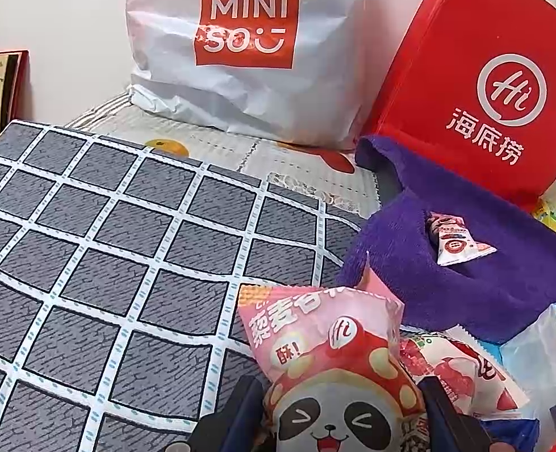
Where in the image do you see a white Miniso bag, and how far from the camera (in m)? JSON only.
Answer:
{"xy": [242, 19], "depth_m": 0.273}

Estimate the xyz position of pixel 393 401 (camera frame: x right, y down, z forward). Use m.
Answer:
(0.033, 0.050, 0.087)

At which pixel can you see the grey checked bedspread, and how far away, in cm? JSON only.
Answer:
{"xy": [60, 270], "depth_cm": 14.9}

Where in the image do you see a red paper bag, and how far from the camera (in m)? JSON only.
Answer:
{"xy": [499, 82], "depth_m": 0.293}

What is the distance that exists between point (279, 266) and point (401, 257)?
65mm

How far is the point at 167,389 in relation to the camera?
0.119m

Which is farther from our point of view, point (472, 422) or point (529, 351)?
point (529, 351)

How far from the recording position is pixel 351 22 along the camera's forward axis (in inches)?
10.45

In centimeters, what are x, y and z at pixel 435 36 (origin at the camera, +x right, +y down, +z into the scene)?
(14.2, -19.8, 28.6)

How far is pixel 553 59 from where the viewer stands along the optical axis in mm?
257

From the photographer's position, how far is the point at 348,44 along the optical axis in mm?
285

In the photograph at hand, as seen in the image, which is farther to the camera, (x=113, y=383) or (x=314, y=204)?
(x=314, y=204)

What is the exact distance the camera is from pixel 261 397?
0.334 feet

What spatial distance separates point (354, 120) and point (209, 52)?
0.562 ft

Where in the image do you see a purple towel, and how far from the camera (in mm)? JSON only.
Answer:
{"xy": [515, 279], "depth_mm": 261}

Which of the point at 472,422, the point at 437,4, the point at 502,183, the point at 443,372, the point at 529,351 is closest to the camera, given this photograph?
the point at 472,422

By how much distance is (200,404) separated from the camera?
0.116 meters

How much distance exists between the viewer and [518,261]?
298 mm

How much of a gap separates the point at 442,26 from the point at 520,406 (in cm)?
33.2

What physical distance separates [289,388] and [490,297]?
139 millimetres

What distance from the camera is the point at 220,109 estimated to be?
0.328 metres

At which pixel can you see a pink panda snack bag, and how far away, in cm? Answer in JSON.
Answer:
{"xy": [333, 399], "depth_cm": 8.8}
